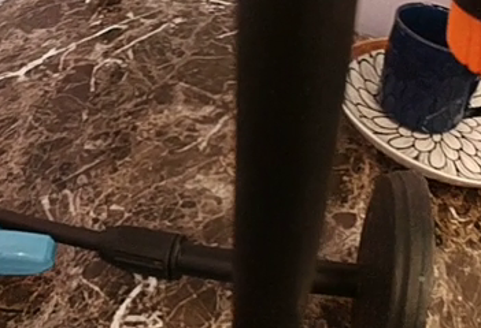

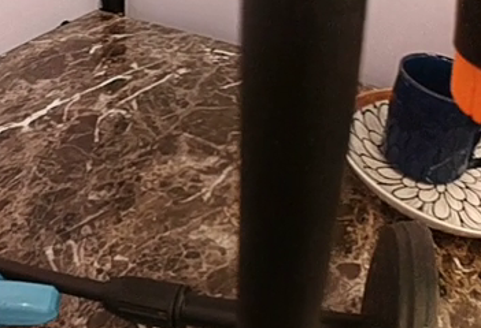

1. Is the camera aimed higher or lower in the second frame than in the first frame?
higher
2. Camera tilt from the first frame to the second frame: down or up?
up
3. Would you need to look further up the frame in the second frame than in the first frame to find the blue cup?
no
